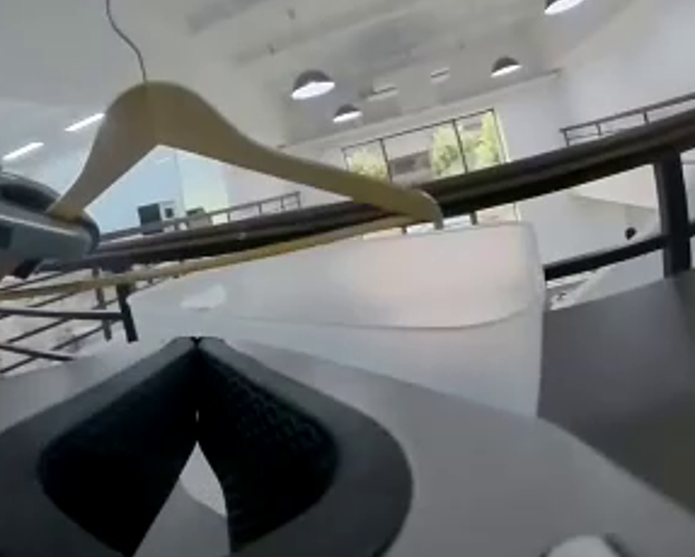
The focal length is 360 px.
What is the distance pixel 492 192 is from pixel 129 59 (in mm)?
3913

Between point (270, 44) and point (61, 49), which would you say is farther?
point (270, 44)

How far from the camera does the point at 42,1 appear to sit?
1.67 meters

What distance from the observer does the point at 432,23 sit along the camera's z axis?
17.954 feet

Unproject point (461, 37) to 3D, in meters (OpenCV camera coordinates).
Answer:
(2.372, -4.071, 6.007)

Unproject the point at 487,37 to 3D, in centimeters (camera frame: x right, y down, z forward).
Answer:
(293.4, -411.8, 613.8)

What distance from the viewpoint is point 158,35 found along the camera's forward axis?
341.0 cm

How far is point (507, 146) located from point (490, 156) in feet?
1.28

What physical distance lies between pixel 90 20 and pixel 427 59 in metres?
5.87

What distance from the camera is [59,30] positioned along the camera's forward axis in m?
1.92

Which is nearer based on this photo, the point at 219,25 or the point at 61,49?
the point at 61,49

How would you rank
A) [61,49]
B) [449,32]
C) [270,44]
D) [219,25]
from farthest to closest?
[449,32] > [270,44] > [219,25] > [61,49]

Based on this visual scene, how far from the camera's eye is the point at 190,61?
13.752 feet

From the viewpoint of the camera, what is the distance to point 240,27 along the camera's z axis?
4258 mm

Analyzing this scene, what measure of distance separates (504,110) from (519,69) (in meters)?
0.82

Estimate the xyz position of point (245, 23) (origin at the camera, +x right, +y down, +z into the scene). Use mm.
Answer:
(-1203, -3526, 4179)

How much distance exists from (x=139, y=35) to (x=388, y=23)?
13.051ft

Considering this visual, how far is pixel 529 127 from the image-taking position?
22.869ft

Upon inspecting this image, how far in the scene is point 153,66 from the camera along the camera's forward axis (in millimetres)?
3351

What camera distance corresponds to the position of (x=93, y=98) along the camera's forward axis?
241.5cm

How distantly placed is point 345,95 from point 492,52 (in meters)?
2.92

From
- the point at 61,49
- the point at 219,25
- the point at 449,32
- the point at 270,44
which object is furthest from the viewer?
the point at 449,32
